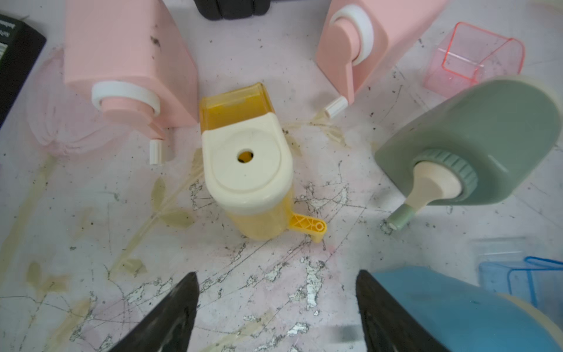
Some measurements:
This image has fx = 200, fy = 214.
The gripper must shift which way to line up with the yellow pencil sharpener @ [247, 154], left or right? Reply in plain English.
It's left for the yellow pencil sharpener.
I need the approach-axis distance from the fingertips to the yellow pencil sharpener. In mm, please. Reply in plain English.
Estimated 37 millimeters.
